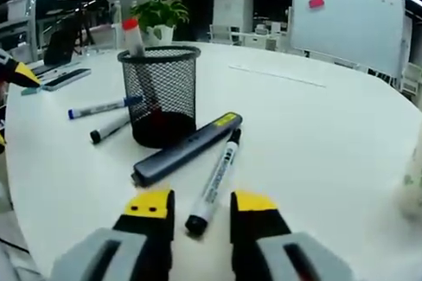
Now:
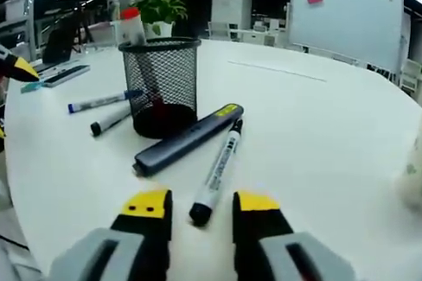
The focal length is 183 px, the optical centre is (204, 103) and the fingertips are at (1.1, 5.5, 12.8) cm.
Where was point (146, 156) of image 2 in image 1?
[145, 165]
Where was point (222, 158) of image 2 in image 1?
[219, 170]
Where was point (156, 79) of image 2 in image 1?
[154, 90]
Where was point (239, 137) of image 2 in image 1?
[236, 147]
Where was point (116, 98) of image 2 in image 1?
[115, 105]
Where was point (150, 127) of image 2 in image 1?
[149, 137]
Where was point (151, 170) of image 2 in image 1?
[149, 181]
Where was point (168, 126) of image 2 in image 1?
[166, 136]
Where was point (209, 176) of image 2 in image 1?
[206, 188]
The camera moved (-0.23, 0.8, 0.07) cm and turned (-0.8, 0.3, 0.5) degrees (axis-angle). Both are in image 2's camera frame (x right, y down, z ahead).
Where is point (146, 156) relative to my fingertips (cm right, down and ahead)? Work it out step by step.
In image 1: (145, 165)
Lens distortion: small
Corrected for the turn = (145, 165) rotated by (0.8, -0.3, -0.5) degrees = (145, 163)
Parallax in y = 163 - 156 = 7 px, too small to triangulate
Depth ≈ 14.7 cm
Right of the camera ≈ -5.0 cm
Down from the camera ≈ 4.5 cm
Offset = (right, down, depth) - fingertips = (-5.0, 4.5, 14.7) - (1.1, 5.5, 12.8) = (-6.1, -1.0, 1.9) cm
Between the fingers? no
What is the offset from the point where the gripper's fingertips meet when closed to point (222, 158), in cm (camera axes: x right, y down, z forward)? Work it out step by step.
In image 1: (219, 170)
Lens distortion: small
Corrected for the turn = (219, 170) rotated by (0.8, -0.3, -0.5) degrees = (219, 167)
Parallax in y = 167 - 158 = 9 px, too small to triangulate
Depth ≈ 14.9 cm
Right of the camera = (x - centre x) × depth / focal length = (222 - 204) × 14.9 / 183 = 1.5 cm
Down from the camera = (y - centre y) × depth / focal length = (158 - 103) × 14.9 / 183 = 4.5 cm
Offset = (right, down, depth) - fingertips = (1.5, 4.5, 14.9) - (1.1, 5.5, 12.8) = (0.4, -1.0, 2.1) cm
Between the fingers? no
